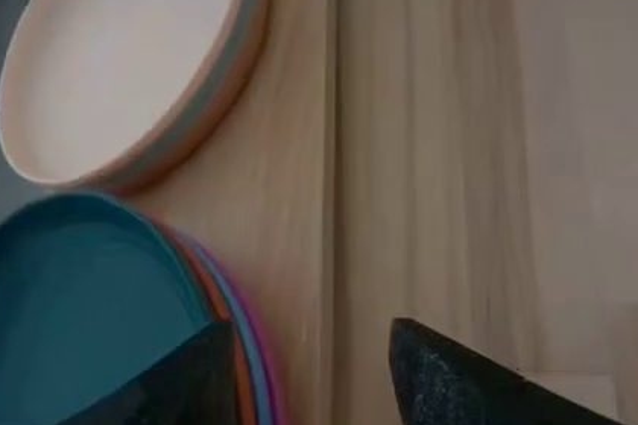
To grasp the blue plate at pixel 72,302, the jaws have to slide left.
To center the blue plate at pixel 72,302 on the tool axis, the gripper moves 9.9 centimetres left and 3.5 centimetres down.
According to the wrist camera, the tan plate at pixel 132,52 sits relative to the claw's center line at 7.2 centimetres up.
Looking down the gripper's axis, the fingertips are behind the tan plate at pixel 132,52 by 21.4 centimetres.
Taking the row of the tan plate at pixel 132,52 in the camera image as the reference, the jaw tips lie below it.
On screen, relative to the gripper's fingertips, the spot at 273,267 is higher.
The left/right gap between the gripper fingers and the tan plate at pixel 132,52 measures 9.5 centimetres left.
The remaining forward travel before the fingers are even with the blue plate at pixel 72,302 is 9.6 centimetres.
